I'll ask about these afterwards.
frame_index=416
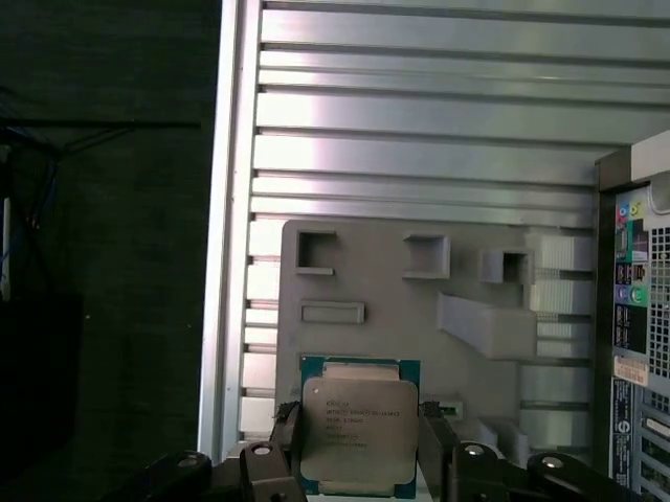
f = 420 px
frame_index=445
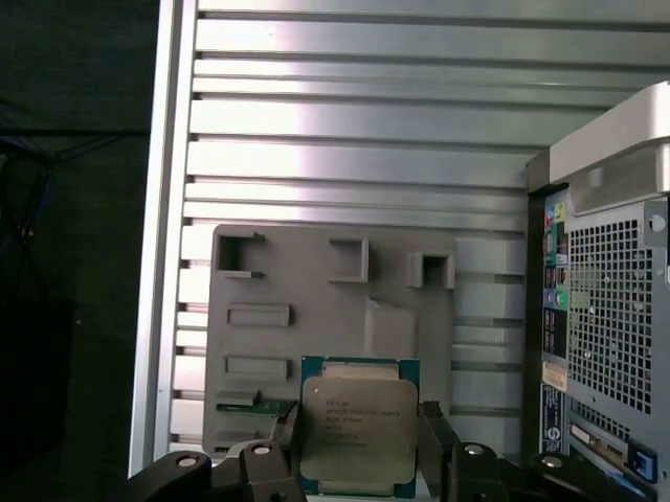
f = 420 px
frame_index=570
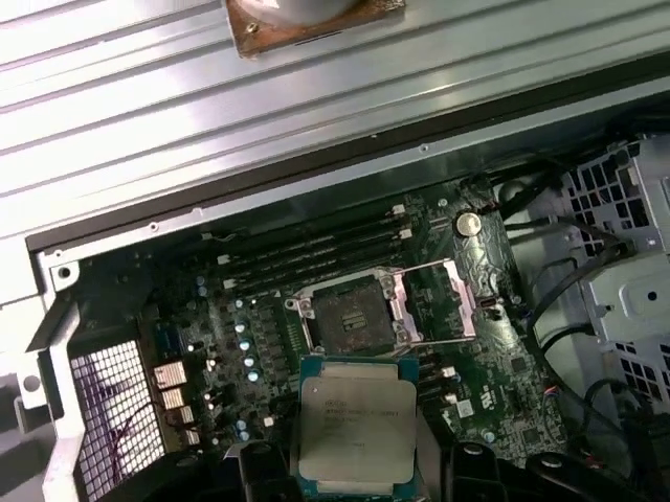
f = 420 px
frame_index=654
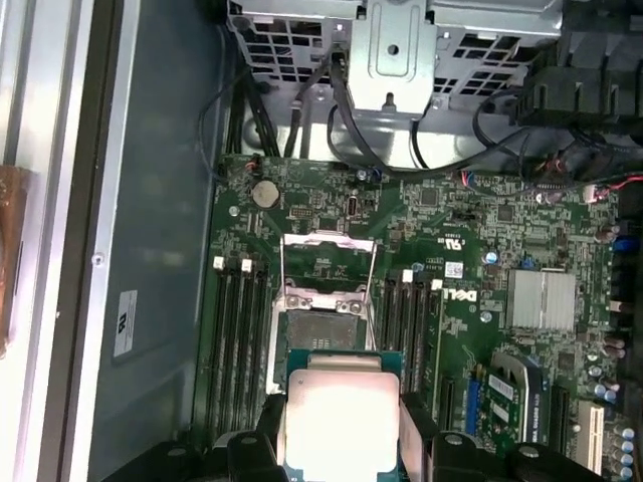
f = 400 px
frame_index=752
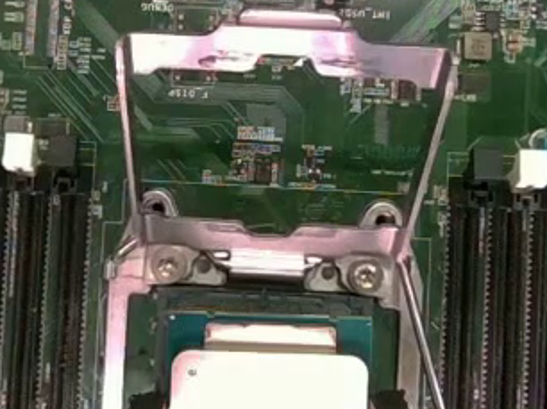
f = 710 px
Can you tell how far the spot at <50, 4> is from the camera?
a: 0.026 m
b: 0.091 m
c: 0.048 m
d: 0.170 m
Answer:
d
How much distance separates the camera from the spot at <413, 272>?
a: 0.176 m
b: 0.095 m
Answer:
a
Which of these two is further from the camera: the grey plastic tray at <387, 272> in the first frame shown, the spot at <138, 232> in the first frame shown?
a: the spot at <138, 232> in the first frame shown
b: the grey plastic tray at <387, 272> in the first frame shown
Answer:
a
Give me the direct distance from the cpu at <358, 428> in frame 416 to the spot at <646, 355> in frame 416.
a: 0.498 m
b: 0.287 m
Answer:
b
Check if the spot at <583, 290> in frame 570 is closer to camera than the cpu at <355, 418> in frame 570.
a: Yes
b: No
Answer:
b
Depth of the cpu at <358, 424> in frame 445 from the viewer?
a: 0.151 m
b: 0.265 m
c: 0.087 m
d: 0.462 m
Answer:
a
